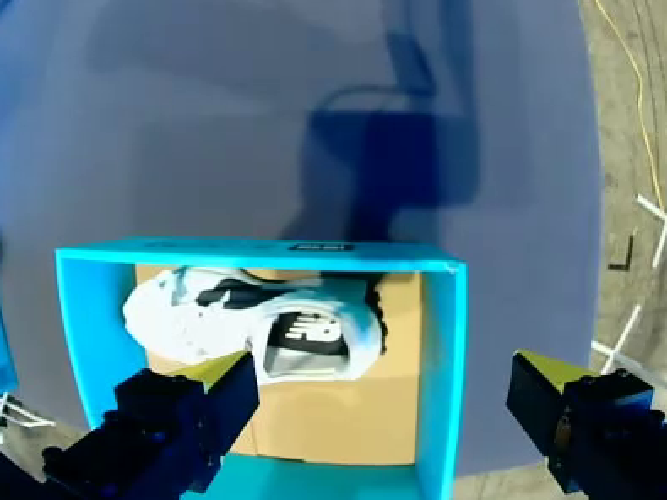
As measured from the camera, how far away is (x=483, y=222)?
0.38 m

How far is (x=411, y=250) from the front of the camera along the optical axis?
31.2 centimetres

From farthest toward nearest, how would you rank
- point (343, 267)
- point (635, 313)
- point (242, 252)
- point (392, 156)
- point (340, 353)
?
point (635, 313)
point (392, 156)
point (340, 353)
point (242, 252)
point (343, 267)

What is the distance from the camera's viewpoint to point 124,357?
0.38 metres

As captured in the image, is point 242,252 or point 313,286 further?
point 313,286

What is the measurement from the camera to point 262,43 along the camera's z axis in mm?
375

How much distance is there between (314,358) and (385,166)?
0.704ft

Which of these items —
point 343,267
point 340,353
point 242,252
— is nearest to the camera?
point 343,267

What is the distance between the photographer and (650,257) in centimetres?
108.2

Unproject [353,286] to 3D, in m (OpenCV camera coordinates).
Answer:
(0.020, 0.037, 0.364)

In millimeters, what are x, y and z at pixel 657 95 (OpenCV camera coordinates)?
(1437, -678, 989)

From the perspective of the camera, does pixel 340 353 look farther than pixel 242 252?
Yes

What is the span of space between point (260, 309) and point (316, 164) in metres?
0.17

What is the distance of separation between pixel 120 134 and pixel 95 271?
0.19 metres

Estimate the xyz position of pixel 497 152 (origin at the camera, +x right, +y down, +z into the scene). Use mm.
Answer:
(185, -110, 365)

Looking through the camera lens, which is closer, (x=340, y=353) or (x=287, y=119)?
(x=340, y=353)

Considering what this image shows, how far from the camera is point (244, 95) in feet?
1.26

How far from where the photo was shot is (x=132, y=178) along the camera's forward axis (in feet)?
1.33

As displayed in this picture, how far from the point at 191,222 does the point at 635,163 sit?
1568 millimetres

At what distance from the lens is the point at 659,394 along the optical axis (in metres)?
1.17

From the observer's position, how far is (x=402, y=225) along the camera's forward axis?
1.256ft

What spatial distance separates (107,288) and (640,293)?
5.707 feet

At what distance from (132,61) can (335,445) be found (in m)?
0.58
